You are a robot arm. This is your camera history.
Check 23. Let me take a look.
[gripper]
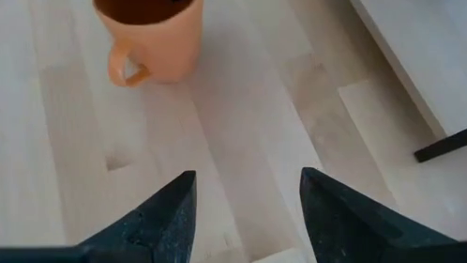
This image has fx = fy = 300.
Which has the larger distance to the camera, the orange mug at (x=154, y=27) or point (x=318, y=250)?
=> The orange mug at (x=154, y=27)
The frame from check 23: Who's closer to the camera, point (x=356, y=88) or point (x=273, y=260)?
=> Point (x=273, y=260)
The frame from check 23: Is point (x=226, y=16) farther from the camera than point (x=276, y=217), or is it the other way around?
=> Point (x=226, y=16)
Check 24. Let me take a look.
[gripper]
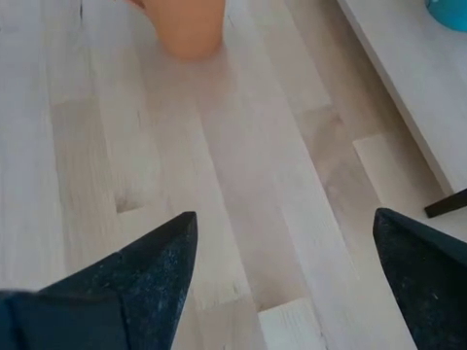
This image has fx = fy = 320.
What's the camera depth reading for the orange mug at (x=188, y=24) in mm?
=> 302mm
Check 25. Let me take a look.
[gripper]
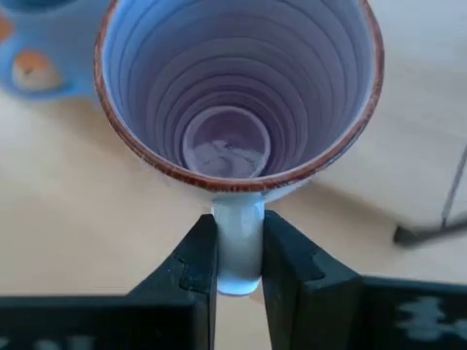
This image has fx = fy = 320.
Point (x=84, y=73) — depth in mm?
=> 200mm
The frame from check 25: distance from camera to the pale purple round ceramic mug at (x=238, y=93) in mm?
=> 134mm
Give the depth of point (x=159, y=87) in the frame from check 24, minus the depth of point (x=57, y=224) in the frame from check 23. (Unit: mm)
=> 86mm
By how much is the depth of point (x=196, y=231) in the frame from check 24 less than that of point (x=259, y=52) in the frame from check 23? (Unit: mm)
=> 215mm
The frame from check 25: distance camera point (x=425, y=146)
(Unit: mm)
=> 218mm
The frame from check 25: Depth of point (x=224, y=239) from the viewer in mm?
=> 90mm
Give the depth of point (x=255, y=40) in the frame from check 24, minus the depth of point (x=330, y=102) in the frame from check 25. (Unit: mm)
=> 258mm
